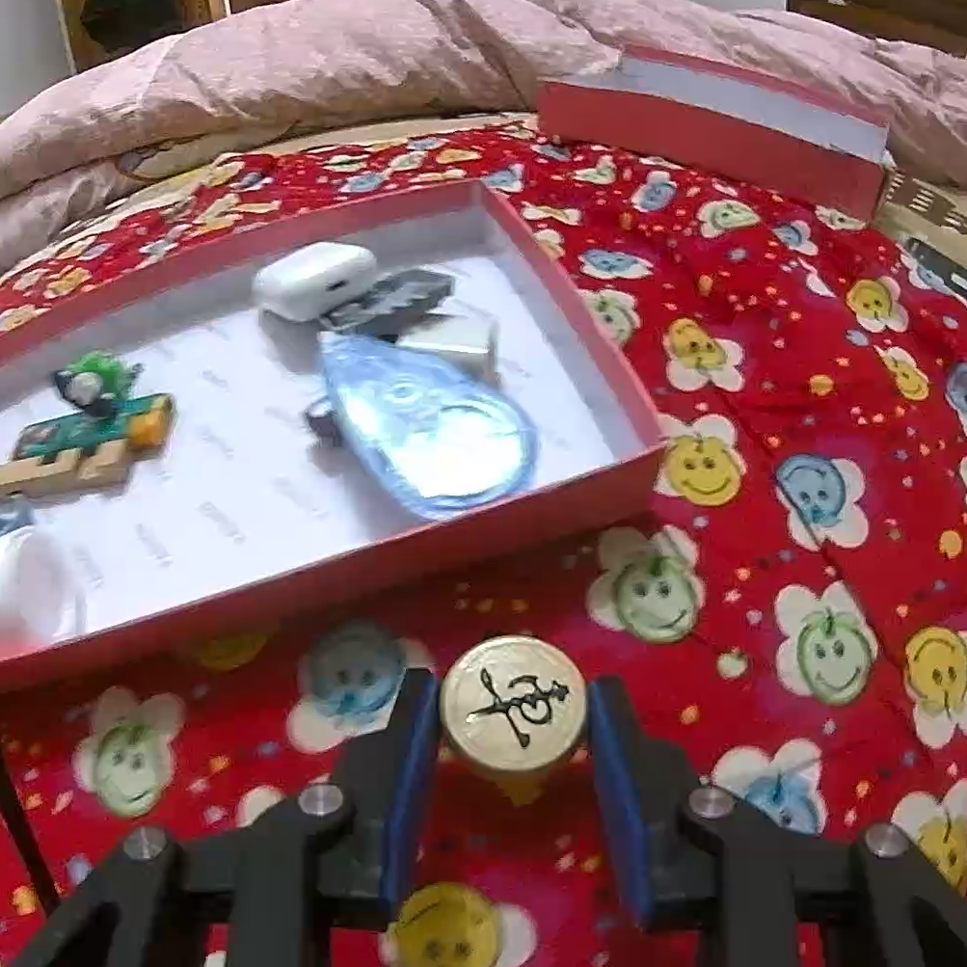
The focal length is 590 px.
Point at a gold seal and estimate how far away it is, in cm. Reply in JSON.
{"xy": [515, 708], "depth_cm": 11.3}
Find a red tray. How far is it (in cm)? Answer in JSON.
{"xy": [635, 403], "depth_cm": 16.2}
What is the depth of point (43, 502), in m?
0.175
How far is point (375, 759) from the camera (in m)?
0.091
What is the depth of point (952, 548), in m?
0.152
